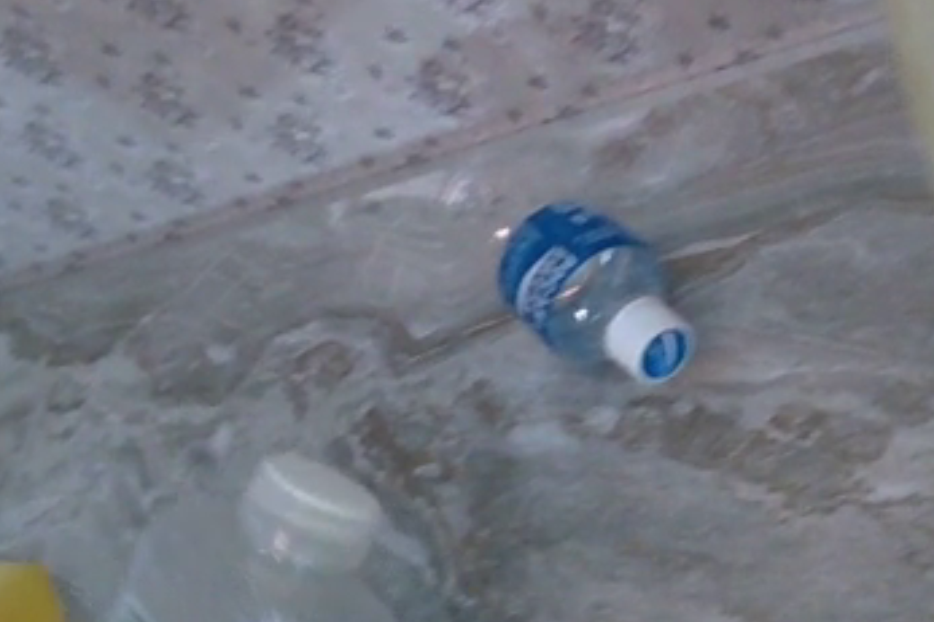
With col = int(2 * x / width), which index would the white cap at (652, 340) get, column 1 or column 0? column 1
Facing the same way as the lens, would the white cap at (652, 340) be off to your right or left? right
